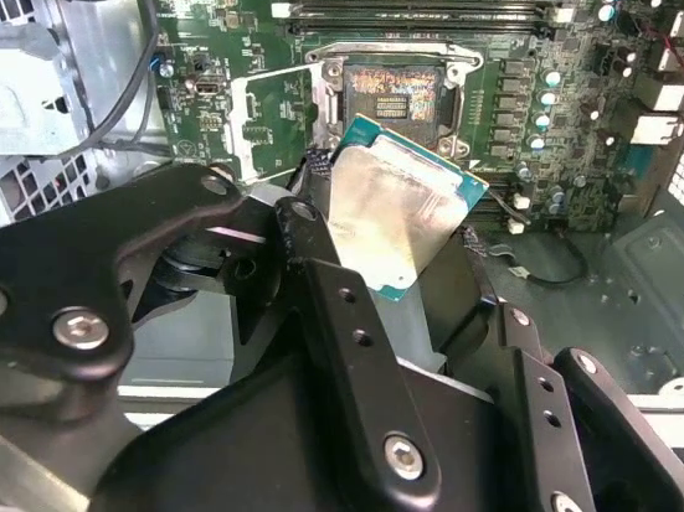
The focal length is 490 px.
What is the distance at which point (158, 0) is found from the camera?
268 millimetres

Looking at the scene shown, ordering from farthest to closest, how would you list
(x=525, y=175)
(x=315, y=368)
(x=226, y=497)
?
(x=525, y=175)
(x=315, y=368)
(x=226, y=497)

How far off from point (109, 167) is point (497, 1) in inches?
10.84

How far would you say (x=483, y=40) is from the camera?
273mm

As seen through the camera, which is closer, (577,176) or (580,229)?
(577,176)

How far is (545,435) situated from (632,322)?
0.754ft

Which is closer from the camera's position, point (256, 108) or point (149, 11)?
point (149, 11)

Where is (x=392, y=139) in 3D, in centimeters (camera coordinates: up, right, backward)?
(3.2, 1.4, -13.5)

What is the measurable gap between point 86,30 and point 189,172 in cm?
25.4

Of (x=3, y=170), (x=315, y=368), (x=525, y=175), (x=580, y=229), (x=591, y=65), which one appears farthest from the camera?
(x=580, y=229)

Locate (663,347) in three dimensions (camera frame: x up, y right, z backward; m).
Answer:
(-0.047, 0.163, -0.245)

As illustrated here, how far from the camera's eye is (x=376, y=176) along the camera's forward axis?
0.139 metres

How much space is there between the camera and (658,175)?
0.290 meters

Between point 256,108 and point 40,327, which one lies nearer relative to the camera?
point 40,327

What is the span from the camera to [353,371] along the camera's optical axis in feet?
0.233

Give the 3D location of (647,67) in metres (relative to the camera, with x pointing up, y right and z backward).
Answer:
(0.108, 0.175, -0.274)

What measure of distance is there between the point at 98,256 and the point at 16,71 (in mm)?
193

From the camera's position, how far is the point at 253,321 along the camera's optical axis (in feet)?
0.347

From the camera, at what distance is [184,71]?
291 mm

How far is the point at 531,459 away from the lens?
7.3cm

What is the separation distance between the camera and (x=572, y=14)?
263mm

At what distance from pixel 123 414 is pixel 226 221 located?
4.7cm

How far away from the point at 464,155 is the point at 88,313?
11.14 inches
